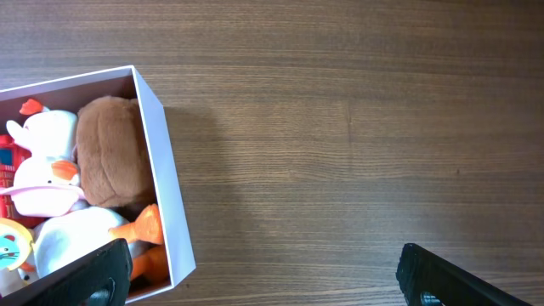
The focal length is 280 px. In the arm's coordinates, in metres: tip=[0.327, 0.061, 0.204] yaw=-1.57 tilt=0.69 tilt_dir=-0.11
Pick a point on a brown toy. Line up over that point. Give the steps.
Brown toy: at (110, 138)
Going straight down, the gripper lands at: (251, 233)
Error right in the picture: about -0.124 m
Error up in the picture: about 0.078 m
Picture right, in the arm's axes = (cos(yaw), sin(yaw)) = (cos(-1.57), sin(-1.57)) = (0.001, -1.000)
Picture up, in the arm's axes = (-sin(yaw), cos(yaw)) = (1.000, 0.001)
Move = error right * picture right + error up * picture up = -0.124 * (0.001, -1.000) + 0.078 * (1.000, 0.001) = (0.078, 0.124) m
New position = tip + move = (0.327, 0.061) + (0.078, 0.124) = (0.405, 0.185) m
Length of the move = sqrt(0.078^2 + 0.124^2) = 0.146 m
Already lined up (within 0.02 m)? 0.146 >= 0.02, so no
